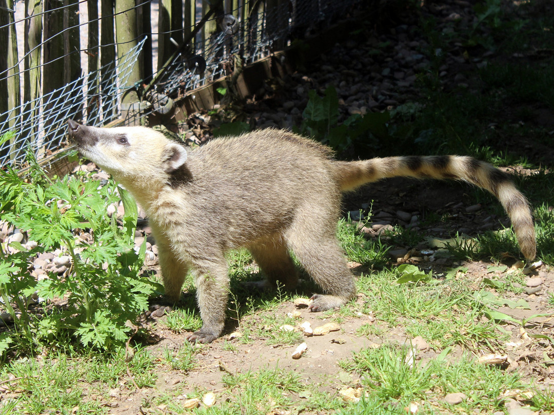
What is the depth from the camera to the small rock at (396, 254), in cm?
465.6
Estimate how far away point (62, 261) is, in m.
4.641
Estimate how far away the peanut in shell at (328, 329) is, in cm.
365.6
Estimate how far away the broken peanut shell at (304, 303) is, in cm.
413.3
